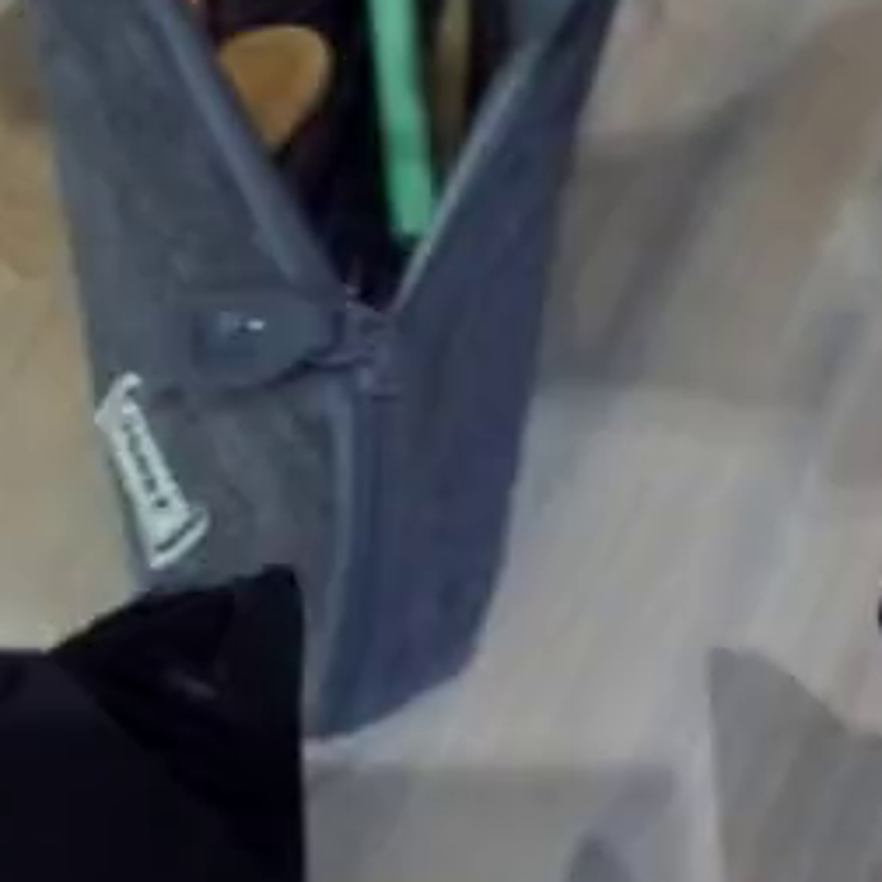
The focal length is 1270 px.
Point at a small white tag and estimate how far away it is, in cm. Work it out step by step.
Position in the image: (166, 516)
Opposite edges: (106, 396), (186, 556)
Apparent span = √((186 - 106)² + (556 - 396)²) = 179 px
Actual span ≈ 3.9 cm
Depth = focal length · actual span / apparent span = 1270 · 3.9 / 179 = 27.7 cm
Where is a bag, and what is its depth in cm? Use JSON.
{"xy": [306, 404], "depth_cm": 22.0}
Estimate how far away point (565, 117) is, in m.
0.250
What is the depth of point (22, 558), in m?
0.300
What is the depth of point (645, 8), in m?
0.348
